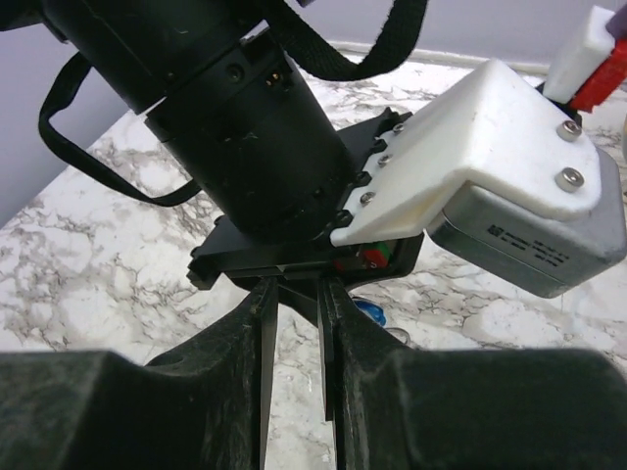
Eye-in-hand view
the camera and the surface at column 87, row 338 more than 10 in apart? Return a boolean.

true

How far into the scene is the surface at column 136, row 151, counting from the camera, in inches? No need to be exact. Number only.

25

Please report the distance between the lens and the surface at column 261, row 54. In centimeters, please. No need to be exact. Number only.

12

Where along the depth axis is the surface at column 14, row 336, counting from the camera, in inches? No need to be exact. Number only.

19

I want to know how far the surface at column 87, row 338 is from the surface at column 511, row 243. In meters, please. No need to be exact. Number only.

0.49

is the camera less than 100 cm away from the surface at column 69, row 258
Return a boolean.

true

